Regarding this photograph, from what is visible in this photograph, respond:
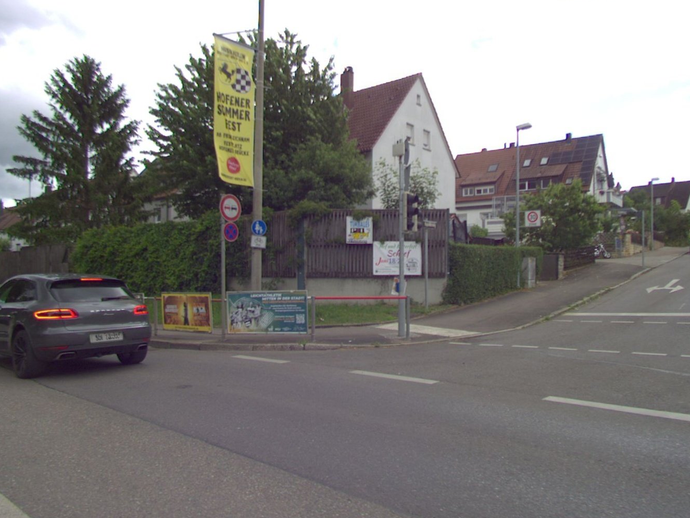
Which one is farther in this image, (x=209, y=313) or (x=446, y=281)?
(x=446, y=281)

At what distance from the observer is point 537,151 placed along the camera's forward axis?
176ft

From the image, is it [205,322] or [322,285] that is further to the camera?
[322,285]

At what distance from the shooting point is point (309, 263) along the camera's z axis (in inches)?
631

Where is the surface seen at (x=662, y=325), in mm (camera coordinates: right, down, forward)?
(6773, 1375, 11013)

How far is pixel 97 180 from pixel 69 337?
2793 centimetres

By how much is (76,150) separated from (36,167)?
3.28 meters

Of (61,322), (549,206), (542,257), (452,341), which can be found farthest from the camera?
(549,206)

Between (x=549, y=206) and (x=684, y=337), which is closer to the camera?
(x=684, y=337)

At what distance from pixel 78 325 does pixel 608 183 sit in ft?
165

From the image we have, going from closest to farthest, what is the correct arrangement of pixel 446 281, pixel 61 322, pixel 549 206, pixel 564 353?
pixel 61 322 < pixel 564 353 < pixel 446 281 < pixel 549 206

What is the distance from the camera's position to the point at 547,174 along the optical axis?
49.0 metres

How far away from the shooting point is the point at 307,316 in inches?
429

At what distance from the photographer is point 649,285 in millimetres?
19628

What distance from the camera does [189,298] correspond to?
1209cm

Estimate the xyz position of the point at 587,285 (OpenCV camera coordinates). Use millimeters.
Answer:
(9400, 1000, 20086)

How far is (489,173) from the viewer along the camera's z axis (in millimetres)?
54793

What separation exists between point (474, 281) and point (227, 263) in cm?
825

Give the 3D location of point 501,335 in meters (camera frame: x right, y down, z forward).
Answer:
(3.39, 1.61, 11.24)

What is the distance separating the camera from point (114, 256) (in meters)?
22.2

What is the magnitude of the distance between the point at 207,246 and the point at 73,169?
1695cm

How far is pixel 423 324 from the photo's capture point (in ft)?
42.9

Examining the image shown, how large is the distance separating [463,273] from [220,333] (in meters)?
7.55
